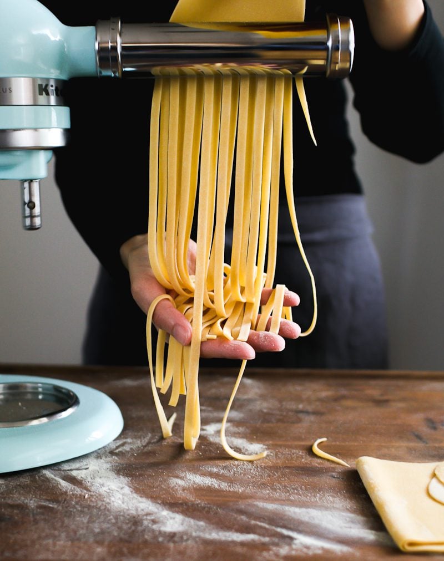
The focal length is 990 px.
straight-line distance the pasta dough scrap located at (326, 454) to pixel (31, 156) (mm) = 355
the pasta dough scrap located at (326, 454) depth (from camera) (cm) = 85
